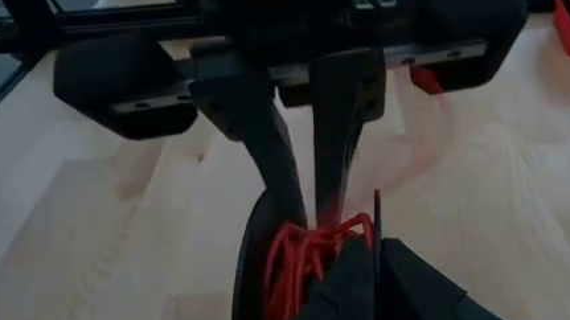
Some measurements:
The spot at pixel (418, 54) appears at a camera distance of 6.9 in.
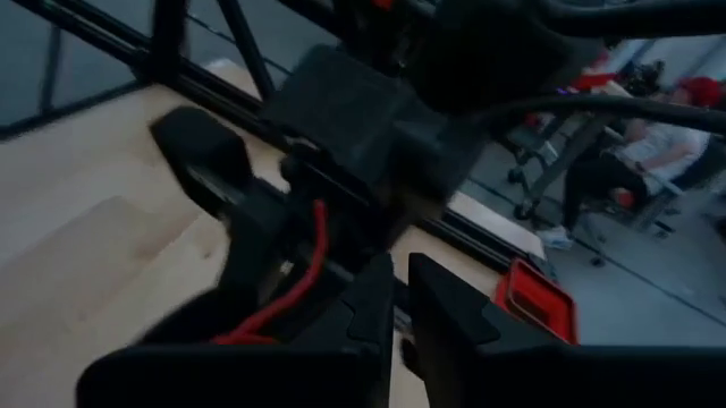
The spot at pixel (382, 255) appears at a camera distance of 3.8 in.
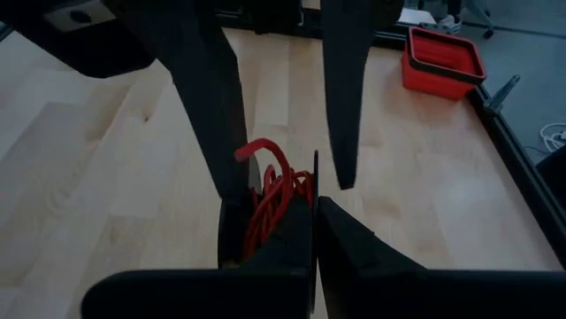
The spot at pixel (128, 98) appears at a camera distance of 14.4 in.
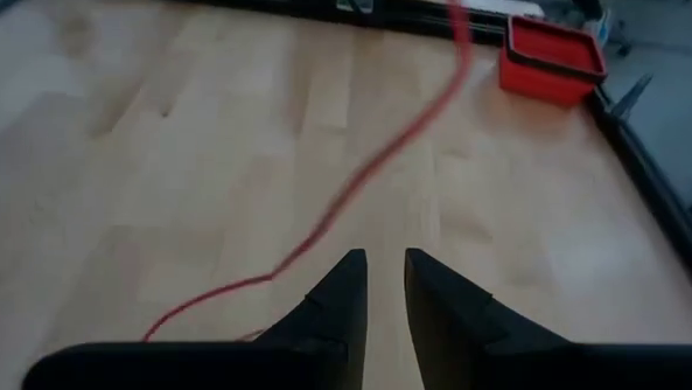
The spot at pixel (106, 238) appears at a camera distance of 10.7 in.
